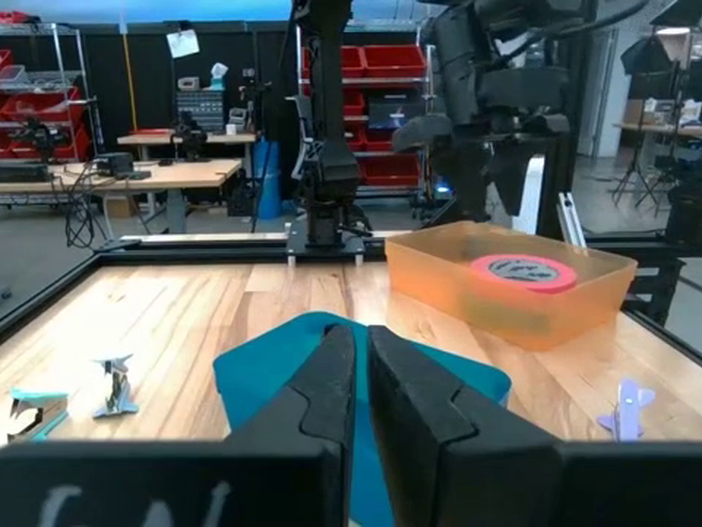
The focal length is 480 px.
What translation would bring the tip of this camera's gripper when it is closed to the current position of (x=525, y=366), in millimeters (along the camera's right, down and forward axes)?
(167, 81, 363)

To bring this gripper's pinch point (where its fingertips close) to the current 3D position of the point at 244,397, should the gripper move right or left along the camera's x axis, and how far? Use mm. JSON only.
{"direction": "left", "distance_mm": 77}

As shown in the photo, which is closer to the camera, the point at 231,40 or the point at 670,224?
the point at 670,224

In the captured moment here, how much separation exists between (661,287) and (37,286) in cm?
317.3

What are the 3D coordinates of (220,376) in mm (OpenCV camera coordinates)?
(-95, 82, 334)

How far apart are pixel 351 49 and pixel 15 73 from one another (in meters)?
2.983

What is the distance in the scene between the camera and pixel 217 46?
4186 mm

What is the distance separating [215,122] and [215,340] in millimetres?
4275

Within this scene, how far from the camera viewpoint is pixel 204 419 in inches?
15.05

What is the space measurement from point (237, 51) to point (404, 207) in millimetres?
2058

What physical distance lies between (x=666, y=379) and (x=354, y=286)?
365 mm

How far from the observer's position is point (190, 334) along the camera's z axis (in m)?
0.524

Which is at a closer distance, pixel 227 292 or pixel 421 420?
pixel 421 420

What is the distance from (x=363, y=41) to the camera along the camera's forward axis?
165.13 inches

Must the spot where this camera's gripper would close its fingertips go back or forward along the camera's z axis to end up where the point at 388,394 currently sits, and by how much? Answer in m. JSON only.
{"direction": "back", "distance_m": 0.026}

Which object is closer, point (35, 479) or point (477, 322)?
point (35, 479)

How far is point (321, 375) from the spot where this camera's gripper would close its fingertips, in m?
0.032

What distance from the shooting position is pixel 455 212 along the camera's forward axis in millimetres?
790

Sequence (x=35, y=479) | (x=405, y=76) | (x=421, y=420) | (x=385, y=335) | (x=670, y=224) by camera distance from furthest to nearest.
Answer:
1. (x=405, y=76)
2. (x=670, y=224)
3. (x=385, y=335)
4. (x=421, y=420)
5. (x=35, y=479)

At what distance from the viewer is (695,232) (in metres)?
0.802

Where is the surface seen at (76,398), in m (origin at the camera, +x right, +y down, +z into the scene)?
(-0.244, 0.120, 0.402)

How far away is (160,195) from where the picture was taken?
231.3cm

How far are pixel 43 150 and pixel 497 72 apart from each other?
2.597 m

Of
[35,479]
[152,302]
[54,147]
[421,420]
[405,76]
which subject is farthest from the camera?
[405,76]

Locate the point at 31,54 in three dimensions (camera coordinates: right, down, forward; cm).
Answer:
(-283.1, -184.8, 399.2)

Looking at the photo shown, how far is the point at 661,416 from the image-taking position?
1.319ft

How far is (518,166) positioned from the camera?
47.9 cm
